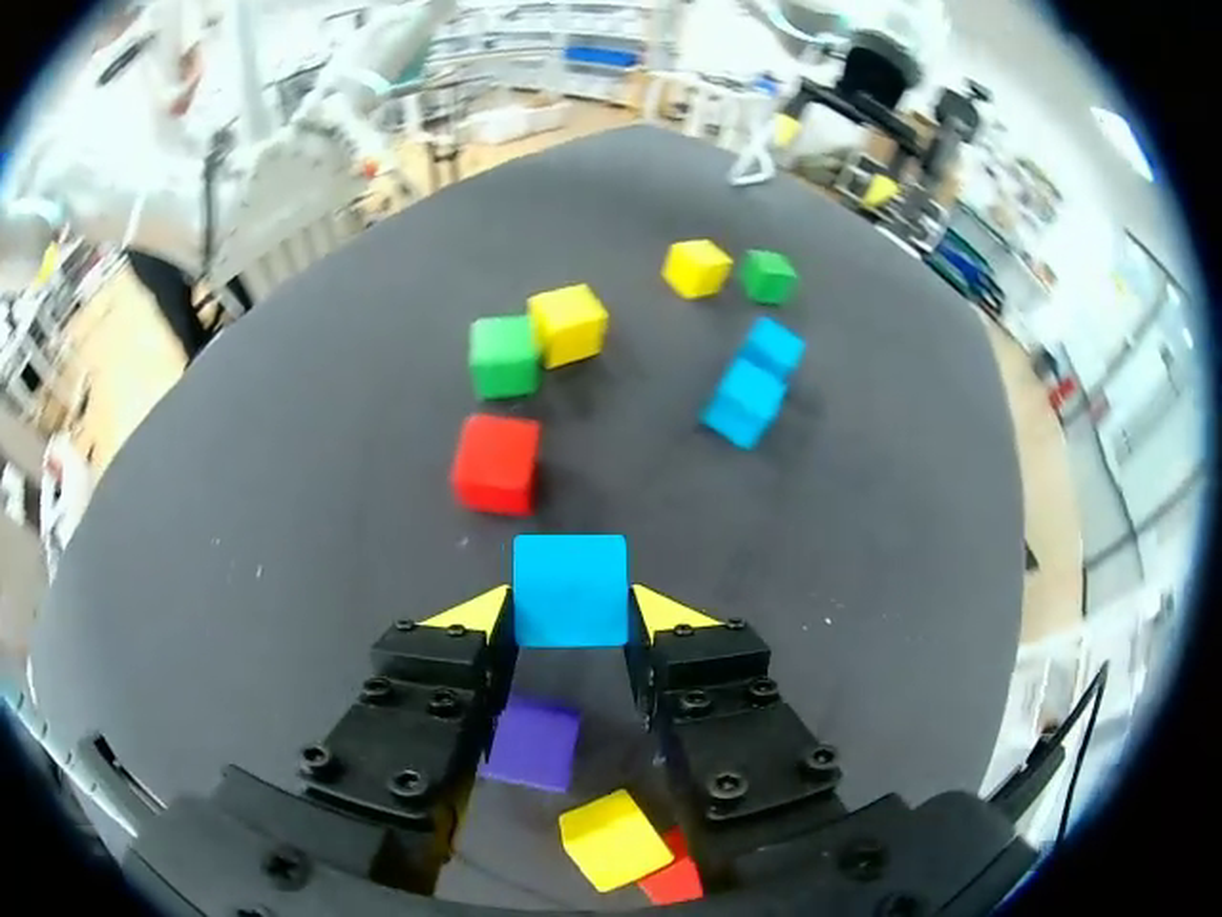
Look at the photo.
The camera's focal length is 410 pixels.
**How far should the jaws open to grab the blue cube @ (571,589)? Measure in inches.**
1.2

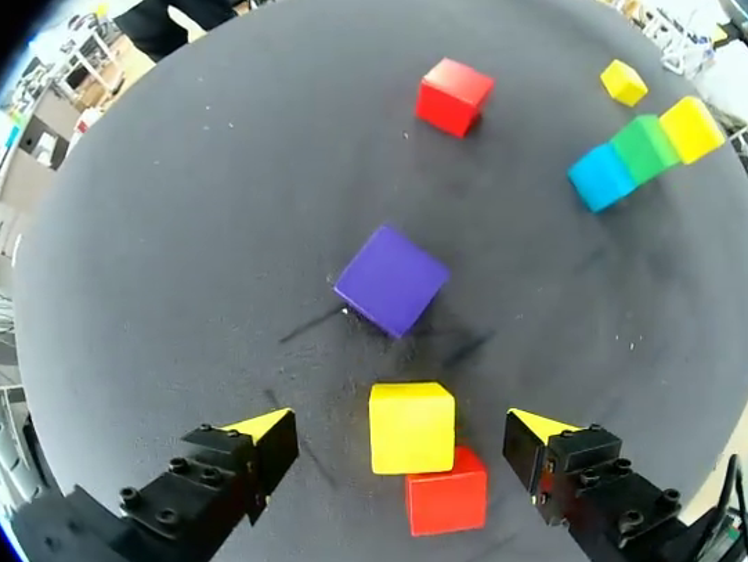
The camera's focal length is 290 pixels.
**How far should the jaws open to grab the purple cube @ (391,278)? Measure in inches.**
1.2

